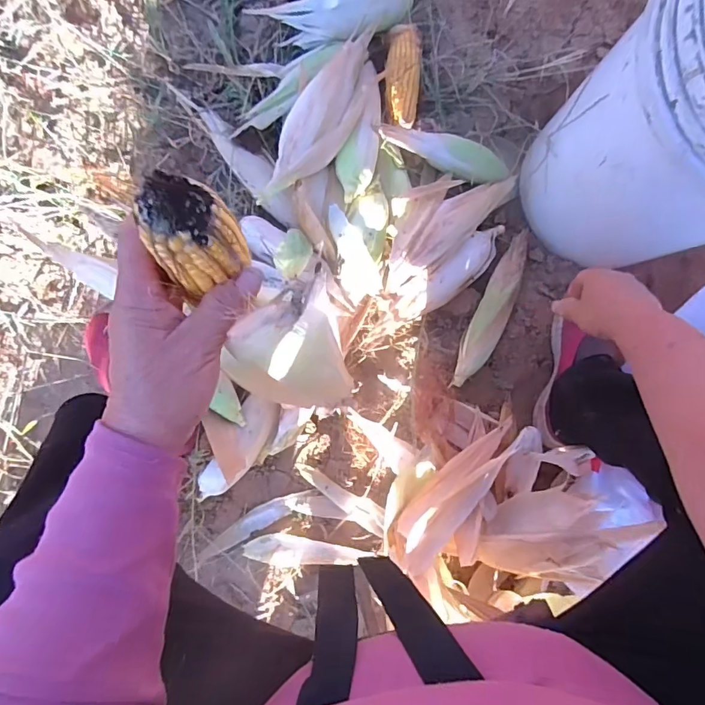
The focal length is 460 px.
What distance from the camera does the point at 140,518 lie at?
0.251 meters

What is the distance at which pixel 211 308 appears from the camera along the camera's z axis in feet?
0.817

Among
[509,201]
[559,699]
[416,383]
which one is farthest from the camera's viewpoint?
[509,201]

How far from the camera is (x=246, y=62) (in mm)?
701

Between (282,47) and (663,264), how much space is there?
708mm

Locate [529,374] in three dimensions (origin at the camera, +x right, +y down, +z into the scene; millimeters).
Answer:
(273, 35, 713)

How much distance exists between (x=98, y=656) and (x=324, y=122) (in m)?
0.633

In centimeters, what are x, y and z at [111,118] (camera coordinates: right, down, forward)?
(-35.8, -34.8, 68.8)

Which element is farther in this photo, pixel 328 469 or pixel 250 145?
pixel 328 469

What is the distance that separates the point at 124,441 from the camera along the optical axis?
0.244m

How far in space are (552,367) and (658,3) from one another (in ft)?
1.480

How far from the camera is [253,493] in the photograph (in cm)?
77.4

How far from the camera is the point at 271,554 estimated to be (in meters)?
0.753

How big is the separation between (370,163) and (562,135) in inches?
10.11

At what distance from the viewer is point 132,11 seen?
26.75 inches

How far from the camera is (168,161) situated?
0.684 meters

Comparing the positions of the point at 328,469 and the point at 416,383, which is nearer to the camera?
the point at 416,383

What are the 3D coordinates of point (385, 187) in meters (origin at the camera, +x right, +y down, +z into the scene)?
(0.050, -0.250, 0.703)

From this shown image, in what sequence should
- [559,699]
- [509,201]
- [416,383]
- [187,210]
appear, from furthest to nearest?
[509,201], [416,383], [559,699], [187,210]

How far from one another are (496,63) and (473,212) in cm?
24.9

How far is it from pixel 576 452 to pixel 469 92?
22.00 inches

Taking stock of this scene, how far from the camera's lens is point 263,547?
75.6 cm

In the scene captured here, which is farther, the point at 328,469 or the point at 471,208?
the point at 328,469
